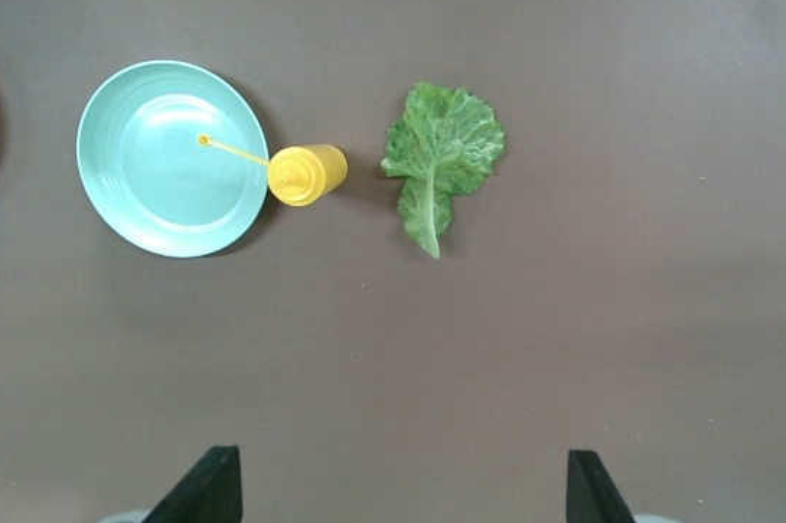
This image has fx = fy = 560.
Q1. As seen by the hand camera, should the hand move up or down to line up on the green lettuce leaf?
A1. up

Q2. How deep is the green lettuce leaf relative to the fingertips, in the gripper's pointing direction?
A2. 42.0 cm

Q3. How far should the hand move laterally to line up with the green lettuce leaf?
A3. right 1.3 cm

